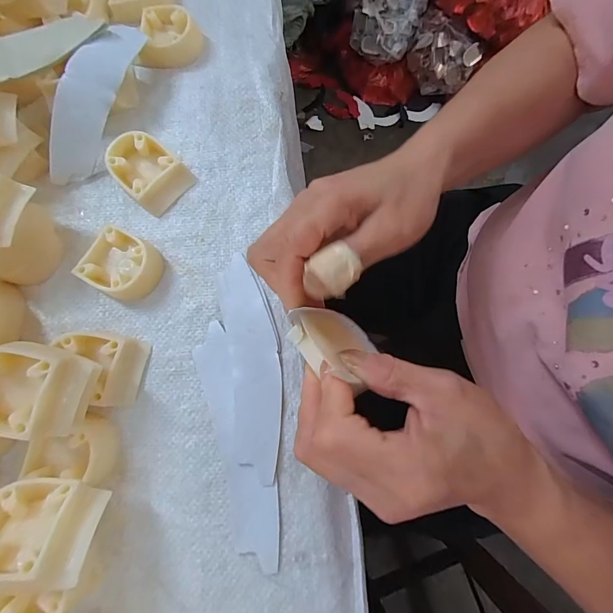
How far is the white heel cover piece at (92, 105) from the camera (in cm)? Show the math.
Edges: (117, 24), (56, 184)
Actual size ≈ 13.4 cm
Apparent size = √((117 - 56)² + (184 - 24)²) = 171 px
Focal length ≈ 360 px
Distance from the camera = focal length · actual size / apparent size = 360 · 13.4 / 171 = 28.2 cm
